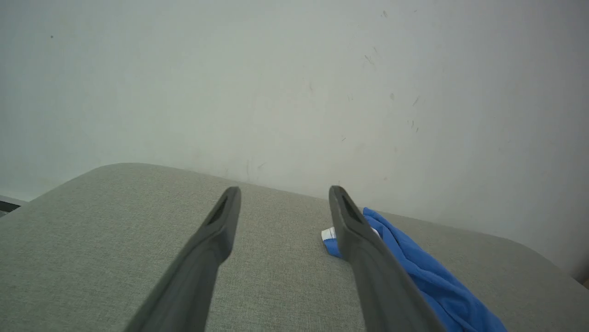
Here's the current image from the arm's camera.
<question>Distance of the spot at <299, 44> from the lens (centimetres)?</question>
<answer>The spot at <299, 44> sits about 51.7 cm away.</answer>
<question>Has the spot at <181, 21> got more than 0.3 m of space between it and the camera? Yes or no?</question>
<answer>yes</answer>
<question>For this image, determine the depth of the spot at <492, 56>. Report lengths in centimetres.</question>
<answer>Its depth is about 50.9 cm.</answer>
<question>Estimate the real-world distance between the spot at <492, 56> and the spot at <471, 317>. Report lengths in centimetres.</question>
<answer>It comes to 57.4 cm.</answer>
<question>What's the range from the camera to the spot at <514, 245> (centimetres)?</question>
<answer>It's 51.5 cm away.</answer>
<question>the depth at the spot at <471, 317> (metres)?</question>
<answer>It's 0.226 m away.</answer>
